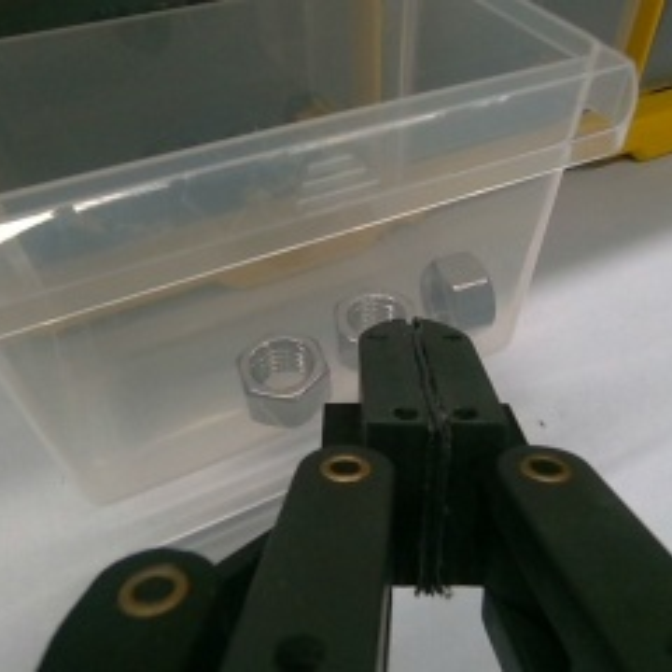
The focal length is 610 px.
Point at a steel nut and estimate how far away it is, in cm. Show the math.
Pixel: (284, 365)
Opposite edges: (275, 336), (297, 423)
Span in pixels = sqrt((297 - 275)^2 + (423 - 336)^2) = 90 px
Physical span ≈ 2.2 cm
Depth = focal length * physical span / span in pixels = 610 * 2.2 / 90 = 14.9 cm
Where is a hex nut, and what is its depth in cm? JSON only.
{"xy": [365, 309], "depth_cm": 14.2}
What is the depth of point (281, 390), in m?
0.147
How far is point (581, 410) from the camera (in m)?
0.181
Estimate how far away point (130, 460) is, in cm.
14.8
